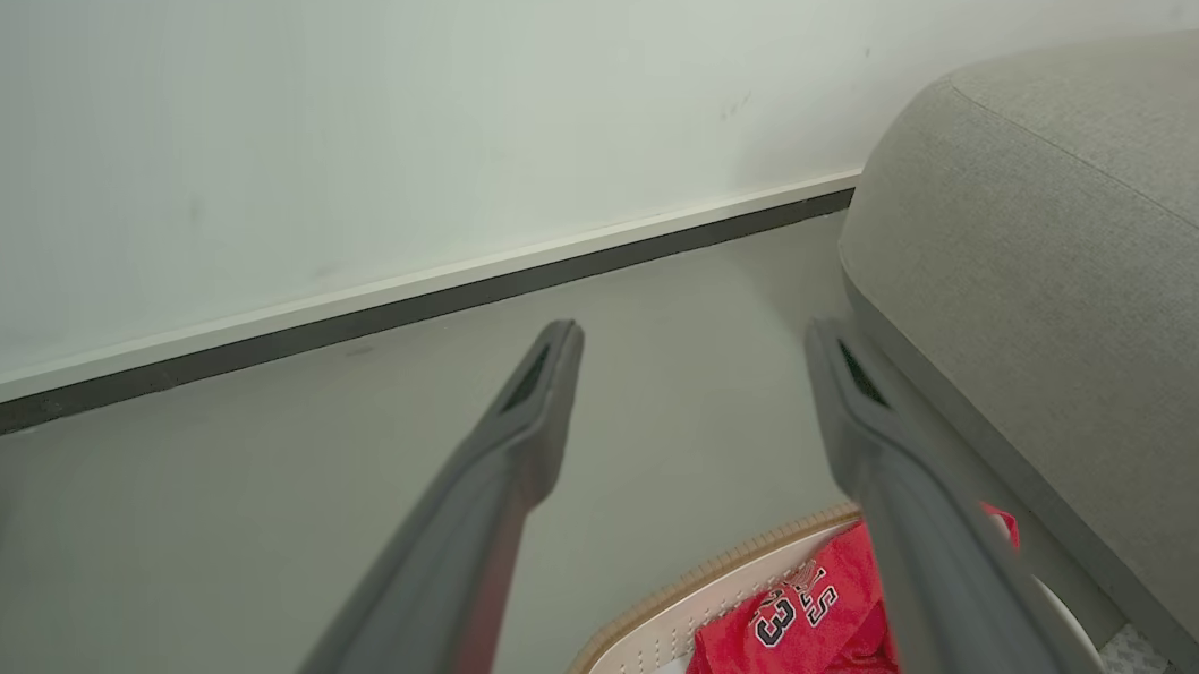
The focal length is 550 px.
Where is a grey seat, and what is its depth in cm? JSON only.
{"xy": [1125, 233], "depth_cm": 36.1}
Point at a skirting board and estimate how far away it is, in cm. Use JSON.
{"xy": [98, 381], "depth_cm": 52.4}
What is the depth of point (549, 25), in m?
0.517
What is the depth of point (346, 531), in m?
0.483
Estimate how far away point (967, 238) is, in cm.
45.5
